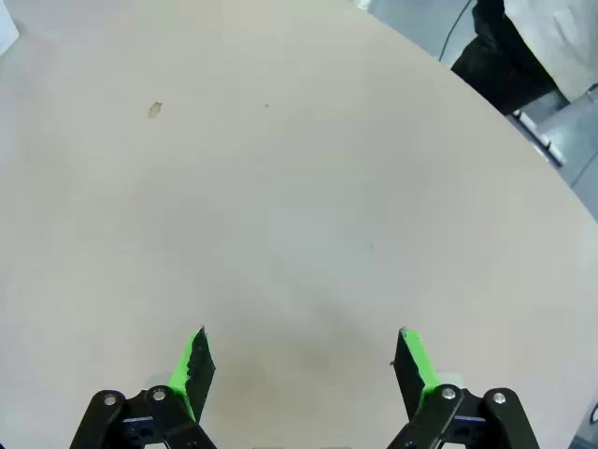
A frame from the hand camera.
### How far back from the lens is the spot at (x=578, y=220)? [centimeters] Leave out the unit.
31.1

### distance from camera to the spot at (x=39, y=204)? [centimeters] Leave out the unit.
23.1

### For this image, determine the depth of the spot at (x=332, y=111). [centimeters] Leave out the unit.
28.2

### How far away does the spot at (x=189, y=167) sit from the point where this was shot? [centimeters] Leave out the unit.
25.5

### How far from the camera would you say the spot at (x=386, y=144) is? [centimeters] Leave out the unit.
28.4

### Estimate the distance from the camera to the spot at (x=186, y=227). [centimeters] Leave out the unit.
24.7

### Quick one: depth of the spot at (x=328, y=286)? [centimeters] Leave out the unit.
25.4

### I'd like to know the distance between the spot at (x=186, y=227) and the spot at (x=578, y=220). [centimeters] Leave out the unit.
42.9

